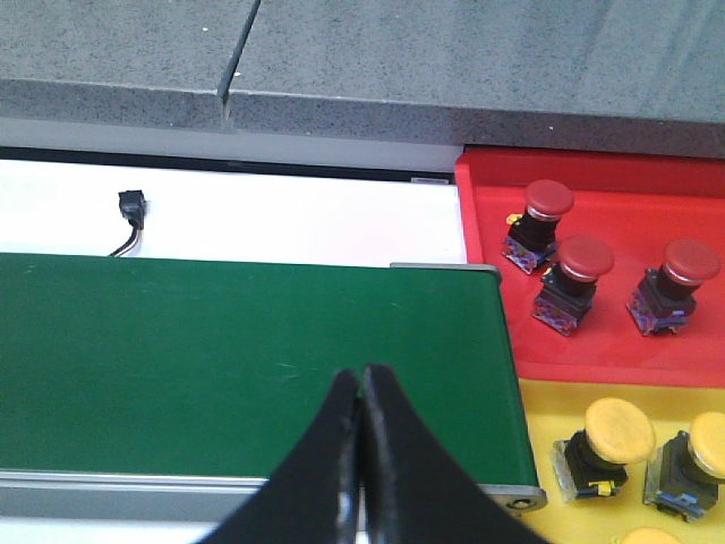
Question: Camera-frame coordinates of the yellow button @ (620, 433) (x right, y down, z forward), in inches?
Answer: (5.6, 3.7, 12.0)

